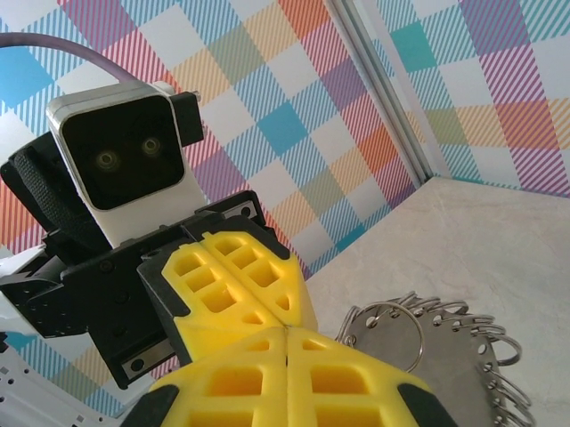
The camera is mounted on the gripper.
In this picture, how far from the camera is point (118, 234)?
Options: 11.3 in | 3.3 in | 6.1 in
6.1 in
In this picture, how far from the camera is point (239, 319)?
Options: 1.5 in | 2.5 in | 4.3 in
4.3 in
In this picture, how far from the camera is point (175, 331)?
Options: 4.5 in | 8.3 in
4.5 in
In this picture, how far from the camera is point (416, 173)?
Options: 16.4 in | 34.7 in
34.7 in
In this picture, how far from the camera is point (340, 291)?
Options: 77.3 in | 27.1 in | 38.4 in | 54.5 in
27.1 in
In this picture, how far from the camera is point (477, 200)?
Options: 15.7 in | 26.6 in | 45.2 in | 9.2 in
26.6 in
